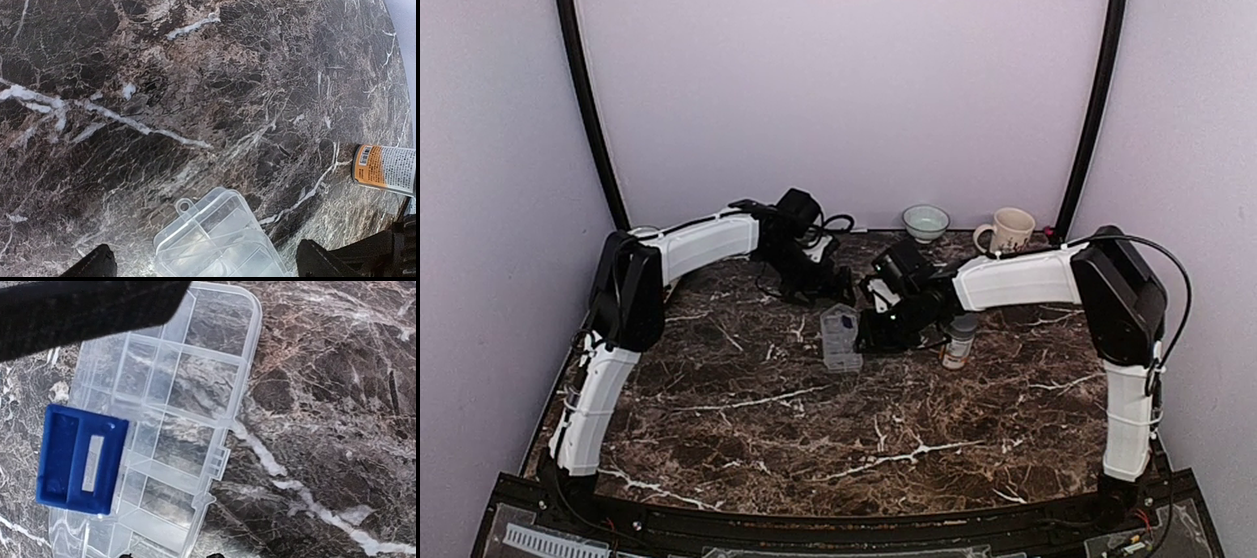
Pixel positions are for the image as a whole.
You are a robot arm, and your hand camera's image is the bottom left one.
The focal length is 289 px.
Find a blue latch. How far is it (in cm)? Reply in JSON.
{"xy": [80, 460], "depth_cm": 9.0}
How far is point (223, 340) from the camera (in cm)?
11.5
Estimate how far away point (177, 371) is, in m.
0.12
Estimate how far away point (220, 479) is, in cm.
11.6
